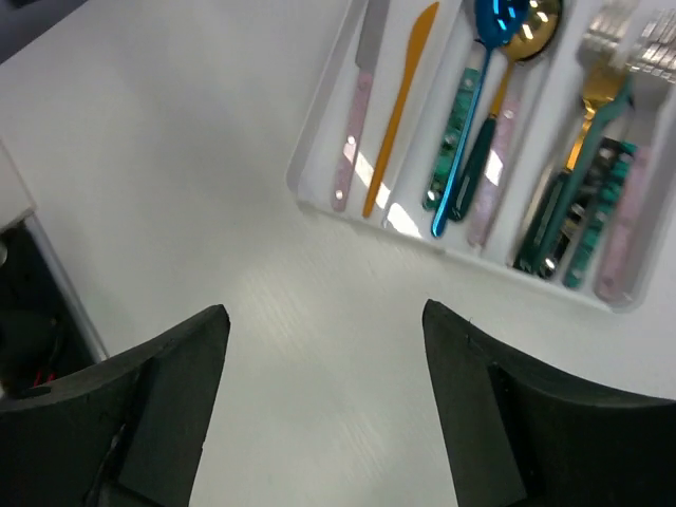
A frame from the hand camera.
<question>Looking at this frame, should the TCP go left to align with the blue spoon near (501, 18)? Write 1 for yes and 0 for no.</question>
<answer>0</answer>
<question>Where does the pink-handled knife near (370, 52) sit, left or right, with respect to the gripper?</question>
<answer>right</answer>
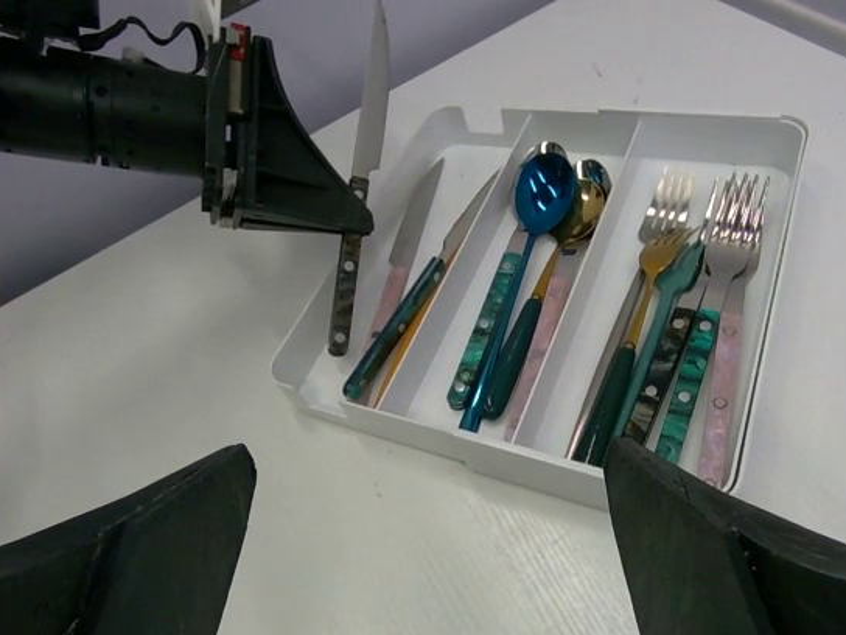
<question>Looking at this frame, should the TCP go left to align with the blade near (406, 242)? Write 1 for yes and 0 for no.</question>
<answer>1</answer>
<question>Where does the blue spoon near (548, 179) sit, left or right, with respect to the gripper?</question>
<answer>right</answer>
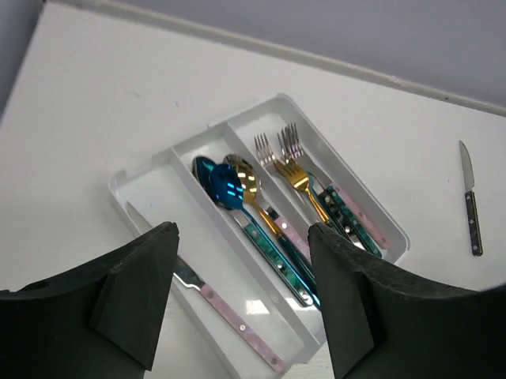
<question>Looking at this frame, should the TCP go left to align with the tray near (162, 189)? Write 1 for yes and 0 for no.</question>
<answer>1</answer>
